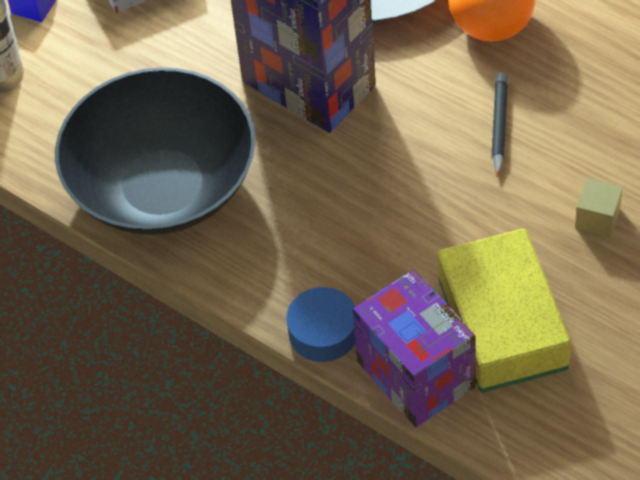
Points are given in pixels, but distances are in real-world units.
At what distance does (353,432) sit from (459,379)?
0.861 m

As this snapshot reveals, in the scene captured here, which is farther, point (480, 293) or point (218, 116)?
point (218, 116)

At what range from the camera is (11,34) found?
178.7 cm

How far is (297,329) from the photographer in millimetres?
1645

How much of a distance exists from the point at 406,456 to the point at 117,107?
0.800 metres

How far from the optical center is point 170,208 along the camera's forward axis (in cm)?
174.0

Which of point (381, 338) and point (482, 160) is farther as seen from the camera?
point (482, 160)

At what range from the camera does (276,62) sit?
68.97 inches

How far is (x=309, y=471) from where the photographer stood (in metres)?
2.429

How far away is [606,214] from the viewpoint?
5.514 ft

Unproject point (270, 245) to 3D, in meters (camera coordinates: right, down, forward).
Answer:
(-0.040, 0.004, 1.719)

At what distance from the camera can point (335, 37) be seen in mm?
1697

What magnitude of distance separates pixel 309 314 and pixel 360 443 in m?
0.815

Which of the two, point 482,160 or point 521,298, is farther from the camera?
point 482,160

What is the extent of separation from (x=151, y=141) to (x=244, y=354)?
777 millimetres

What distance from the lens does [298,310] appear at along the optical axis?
5.428 ft

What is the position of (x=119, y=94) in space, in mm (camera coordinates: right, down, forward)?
(-166, -121, 1765)
